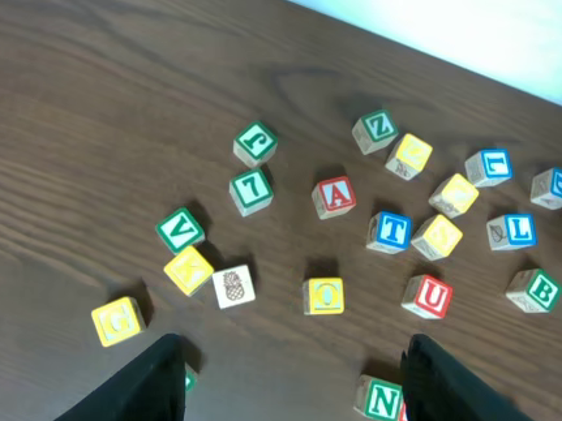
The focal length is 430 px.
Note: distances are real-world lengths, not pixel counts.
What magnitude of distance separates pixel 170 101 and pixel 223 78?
59 mm

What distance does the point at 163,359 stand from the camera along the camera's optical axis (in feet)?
0.269

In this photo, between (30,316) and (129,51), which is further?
(129,51)

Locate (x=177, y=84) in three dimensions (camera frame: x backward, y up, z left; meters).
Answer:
(-0.426, 0.127, 0.103)

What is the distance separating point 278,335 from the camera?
1.239ft

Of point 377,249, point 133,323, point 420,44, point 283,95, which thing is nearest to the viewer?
point 133,323

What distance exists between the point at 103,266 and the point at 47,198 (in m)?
0.080

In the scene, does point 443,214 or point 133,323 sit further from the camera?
point 443,214

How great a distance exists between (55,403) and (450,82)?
19.47 inches

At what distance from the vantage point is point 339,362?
0.379 m

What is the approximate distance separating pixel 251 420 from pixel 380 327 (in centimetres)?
14.0

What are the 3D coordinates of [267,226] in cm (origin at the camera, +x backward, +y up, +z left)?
(-40.1, -1.5, 1.2)

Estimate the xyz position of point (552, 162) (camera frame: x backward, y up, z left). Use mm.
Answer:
(-464, 54, -304)

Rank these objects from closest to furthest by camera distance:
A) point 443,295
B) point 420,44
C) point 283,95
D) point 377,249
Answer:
point 443,295 → point 377,249 → point 283,95 → point 420,44

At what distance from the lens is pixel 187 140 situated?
0.412 metres

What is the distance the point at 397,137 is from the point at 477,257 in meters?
0.148

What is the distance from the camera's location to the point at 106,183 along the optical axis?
39.1 centimetres

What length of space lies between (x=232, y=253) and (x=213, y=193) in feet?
0.197

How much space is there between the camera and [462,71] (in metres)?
0.478

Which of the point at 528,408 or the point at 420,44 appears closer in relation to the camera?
the point at 528,408

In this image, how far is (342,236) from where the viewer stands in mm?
408

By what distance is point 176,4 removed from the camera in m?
0.449

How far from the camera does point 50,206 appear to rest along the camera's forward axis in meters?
0.379
